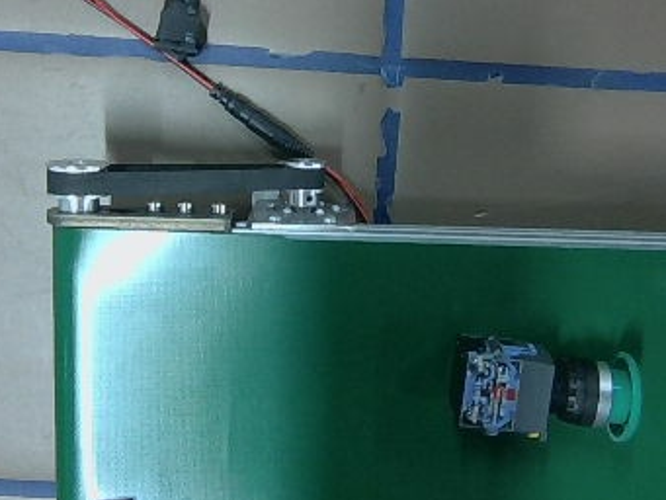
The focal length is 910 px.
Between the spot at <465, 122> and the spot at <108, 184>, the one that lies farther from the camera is the spot at <465, 122>.
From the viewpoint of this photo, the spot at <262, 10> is 17.5 inches away.
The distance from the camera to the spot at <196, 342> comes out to 16.0 inches.
